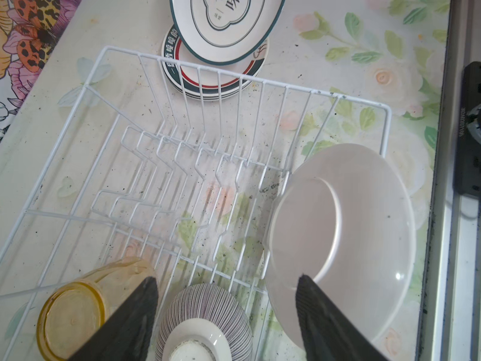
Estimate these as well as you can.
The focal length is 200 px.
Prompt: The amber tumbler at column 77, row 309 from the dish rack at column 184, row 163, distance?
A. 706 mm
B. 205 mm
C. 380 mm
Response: B

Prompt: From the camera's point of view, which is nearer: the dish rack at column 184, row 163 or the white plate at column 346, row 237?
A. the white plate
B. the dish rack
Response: A

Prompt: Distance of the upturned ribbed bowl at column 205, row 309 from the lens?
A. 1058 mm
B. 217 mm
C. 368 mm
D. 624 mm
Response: B

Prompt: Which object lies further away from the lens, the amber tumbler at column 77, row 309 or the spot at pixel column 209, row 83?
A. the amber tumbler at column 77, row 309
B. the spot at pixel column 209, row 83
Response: B

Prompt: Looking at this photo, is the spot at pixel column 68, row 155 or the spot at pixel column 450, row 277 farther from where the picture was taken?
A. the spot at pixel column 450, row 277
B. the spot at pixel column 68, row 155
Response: B

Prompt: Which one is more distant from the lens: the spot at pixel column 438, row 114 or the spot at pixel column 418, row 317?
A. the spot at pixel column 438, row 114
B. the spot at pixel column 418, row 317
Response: A

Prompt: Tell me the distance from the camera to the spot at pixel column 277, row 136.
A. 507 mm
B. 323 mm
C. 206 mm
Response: B

